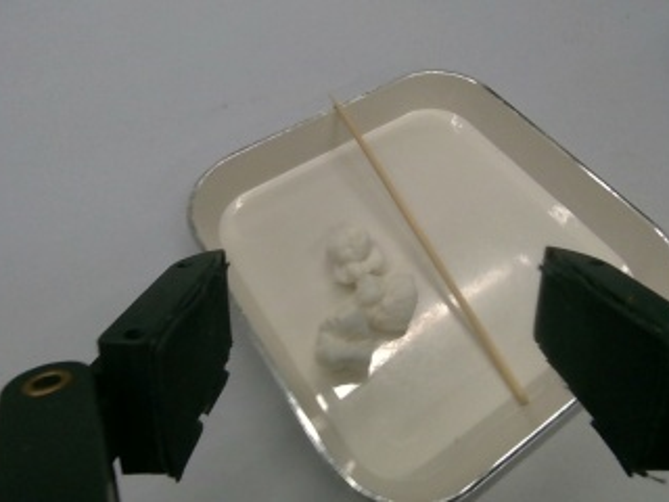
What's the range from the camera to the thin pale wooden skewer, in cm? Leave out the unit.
18.6
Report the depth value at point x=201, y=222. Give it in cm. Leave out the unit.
17.9
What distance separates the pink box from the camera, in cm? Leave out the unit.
not in view
